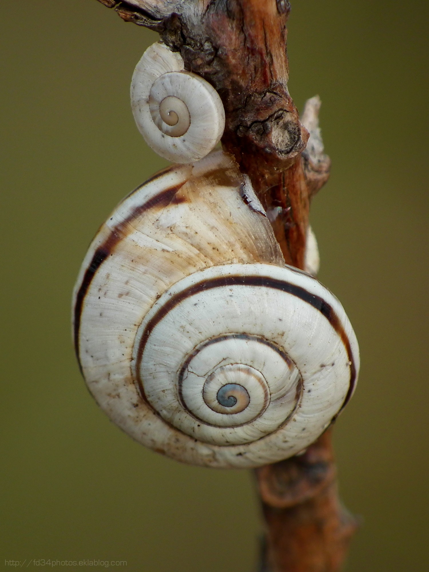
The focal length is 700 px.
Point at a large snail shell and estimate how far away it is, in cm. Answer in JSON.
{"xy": [209, 325], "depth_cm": 3.8}
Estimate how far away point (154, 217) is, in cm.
3.9
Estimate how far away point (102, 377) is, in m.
0.041
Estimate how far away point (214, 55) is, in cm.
3.5
